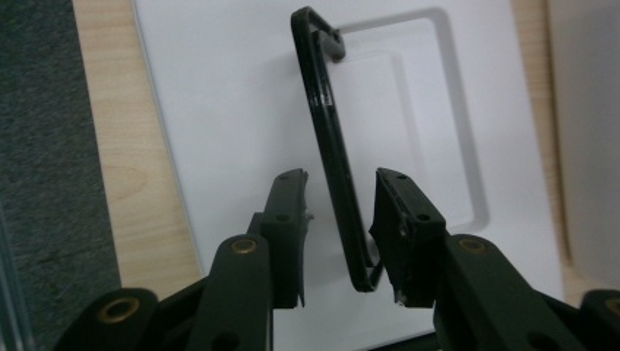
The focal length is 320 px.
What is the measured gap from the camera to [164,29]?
16.5 centimetres

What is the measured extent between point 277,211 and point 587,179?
17.7 cm

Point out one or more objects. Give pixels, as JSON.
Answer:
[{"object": "thin black wire latch", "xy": [332, 146]}]

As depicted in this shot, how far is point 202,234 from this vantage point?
0.172 metres

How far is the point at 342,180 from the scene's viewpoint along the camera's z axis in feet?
0.359

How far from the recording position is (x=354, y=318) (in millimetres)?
167

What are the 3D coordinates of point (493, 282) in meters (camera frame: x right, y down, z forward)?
(0.035, 0.020, 0.060)

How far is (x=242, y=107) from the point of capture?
0.558 feet

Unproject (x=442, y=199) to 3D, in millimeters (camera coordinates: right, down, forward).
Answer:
(74, 13, 179)

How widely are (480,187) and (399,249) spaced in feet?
0.399

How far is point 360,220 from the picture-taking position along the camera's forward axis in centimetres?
9.2

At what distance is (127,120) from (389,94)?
0.141 meters

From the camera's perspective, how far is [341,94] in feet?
0.564

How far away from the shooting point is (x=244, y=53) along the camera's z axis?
16.9cm

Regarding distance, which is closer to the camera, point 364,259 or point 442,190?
point 364,259

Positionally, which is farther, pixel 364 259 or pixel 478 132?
pixel 478 132

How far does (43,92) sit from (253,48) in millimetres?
850

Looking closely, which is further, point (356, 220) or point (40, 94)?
point (40, 94)
